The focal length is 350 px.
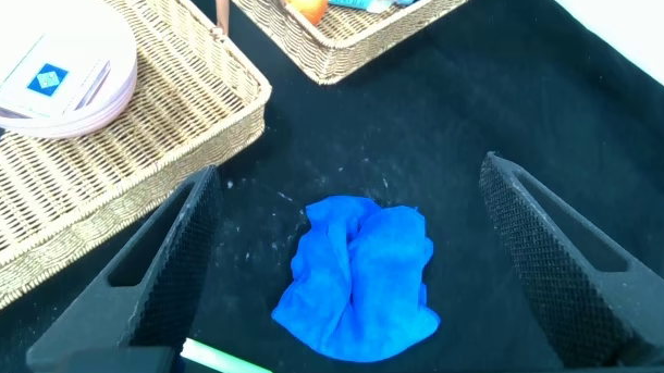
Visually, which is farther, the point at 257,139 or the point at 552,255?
the point at 257,139

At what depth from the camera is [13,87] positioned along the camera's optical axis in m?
0.302

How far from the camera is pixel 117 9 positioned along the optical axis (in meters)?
0.424

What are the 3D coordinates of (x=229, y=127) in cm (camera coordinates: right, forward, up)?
(-9.8, 33.3, 5.6)

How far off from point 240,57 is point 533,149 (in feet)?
1.356

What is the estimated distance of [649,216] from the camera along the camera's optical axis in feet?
1.624

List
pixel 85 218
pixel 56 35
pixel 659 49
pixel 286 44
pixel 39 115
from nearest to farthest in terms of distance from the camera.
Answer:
pixel 85 218, pixel 39 115, pixel 56 35, pixel 286 44, pixel 659 49

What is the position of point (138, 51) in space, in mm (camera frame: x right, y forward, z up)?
(-228, 405, 159)

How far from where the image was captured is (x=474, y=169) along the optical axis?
460 millimetres

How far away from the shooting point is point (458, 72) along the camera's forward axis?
0.533 m

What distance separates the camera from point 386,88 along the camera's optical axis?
19.11 inches

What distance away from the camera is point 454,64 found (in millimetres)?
538

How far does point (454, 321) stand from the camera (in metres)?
0.365

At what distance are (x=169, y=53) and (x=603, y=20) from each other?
2.429 ft

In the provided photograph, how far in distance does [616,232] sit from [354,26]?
0.454 metres

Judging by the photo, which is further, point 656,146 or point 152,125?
point 656,146

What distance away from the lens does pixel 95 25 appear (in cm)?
33.5

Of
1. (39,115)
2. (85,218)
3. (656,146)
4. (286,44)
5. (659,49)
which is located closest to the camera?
(85,218)

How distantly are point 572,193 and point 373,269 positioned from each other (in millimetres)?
339

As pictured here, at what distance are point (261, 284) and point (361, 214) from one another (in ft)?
0.398

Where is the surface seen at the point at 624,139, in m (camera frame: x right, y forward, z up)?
(0.453, 0.553, 0.073)

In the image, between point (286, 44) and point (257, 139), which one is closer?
point (257, 139)

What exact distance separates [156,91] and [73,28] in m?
0.092
